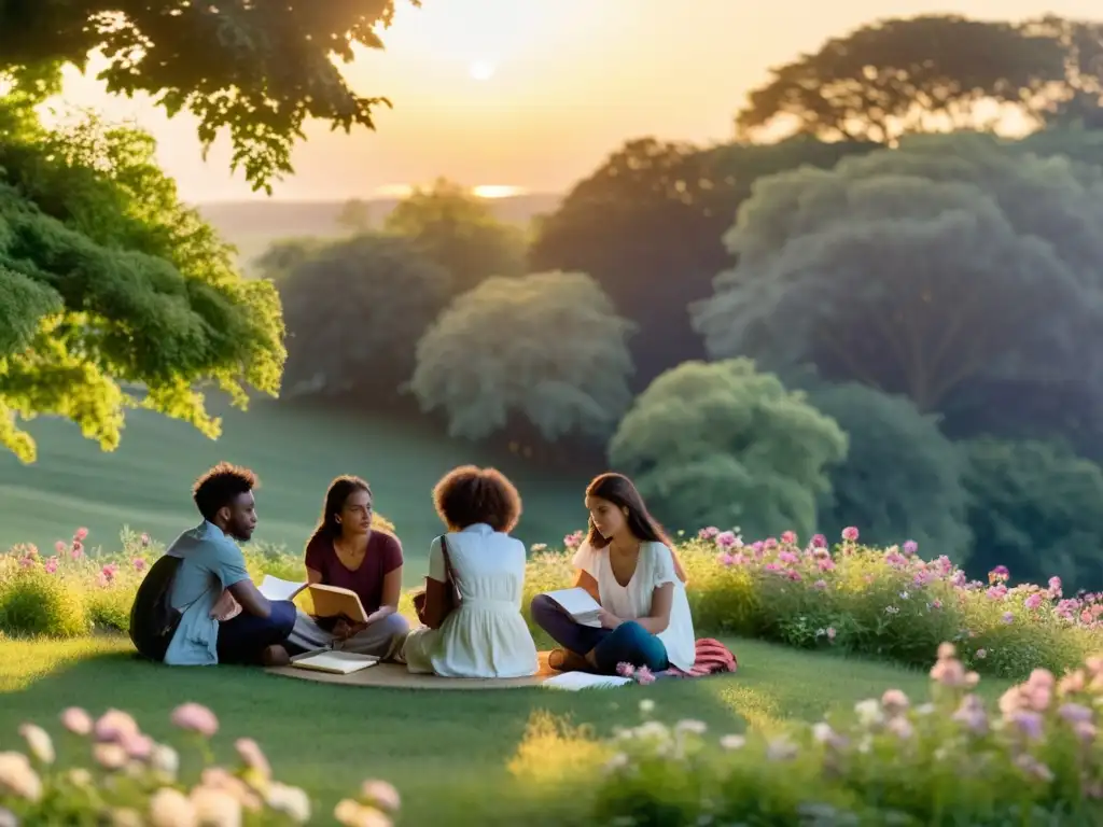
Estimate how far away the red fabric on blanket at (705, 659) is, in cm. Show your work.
Opposite edges: (666, 673), (737, 663)
True size: about 38.7 cm
Apparent size = sqrt((737 - 666)^2 + (673 - 663)^2) = 72 px
Focal length: about 1440 px
Depth = focal length * true size / apparent size = 1440 * 38.7 / 72 = 774.0 cm
